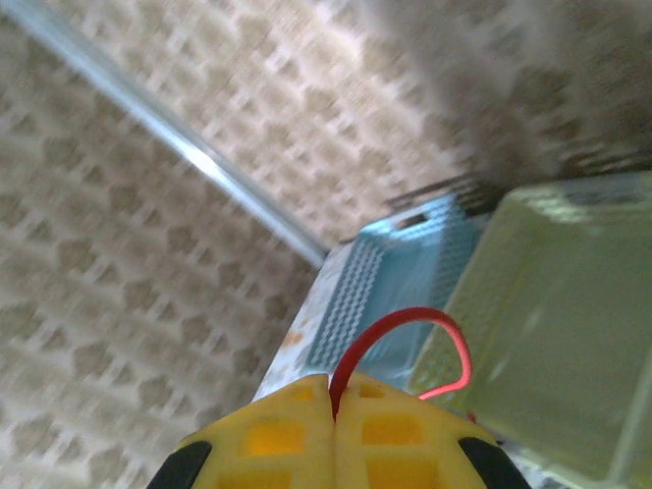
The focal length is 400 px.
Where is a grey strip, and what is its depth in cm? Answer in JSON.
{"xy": [281, 219], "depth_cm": 97.2}
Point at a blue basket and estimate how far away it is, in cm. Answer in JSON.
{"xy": [409, 259], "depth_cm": 71.2}
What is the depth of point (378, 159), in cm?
68.0
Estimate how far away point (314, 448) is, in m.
0.061
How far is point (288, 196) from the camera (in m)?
0.909
